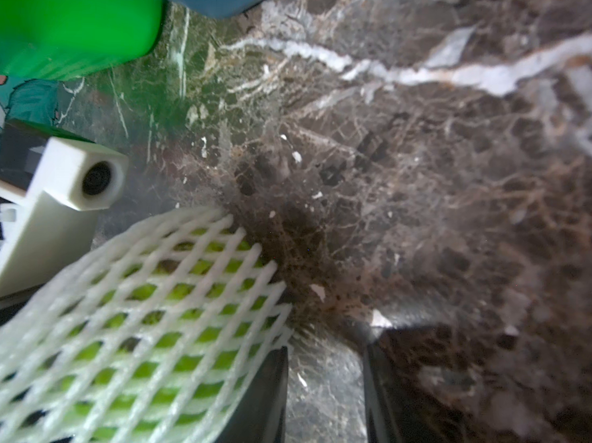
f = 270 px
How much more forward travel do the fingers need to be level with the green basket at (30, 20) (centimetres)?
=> I'd say 11.4 centimetres.
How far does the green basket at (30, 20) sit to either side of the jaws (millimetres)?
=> Close to 164 millimetres left.
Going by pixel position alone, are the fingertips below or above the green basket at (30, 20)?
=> In the 2D image, the fingertips are below the green basket at (30, 20).
